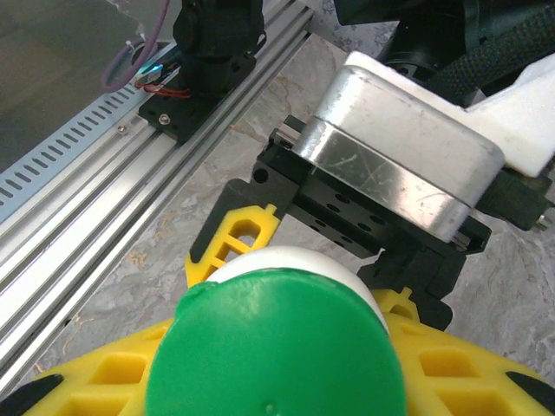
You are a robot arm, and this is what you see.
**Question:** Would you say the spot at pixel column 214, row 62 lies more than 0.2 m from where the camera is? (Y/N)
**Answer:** Y.

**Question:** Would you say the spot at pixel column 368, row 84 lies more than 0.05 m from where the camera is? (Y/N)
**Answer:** Y.

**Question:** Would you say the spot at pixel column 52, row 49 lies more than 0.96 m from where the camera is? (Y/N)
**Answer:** N.

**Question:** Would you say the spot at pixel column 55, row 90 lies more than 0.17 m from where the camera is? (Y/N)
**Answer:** Y.

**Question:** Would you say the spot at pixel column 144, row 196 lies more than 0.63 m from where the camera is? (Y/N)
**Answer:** N.

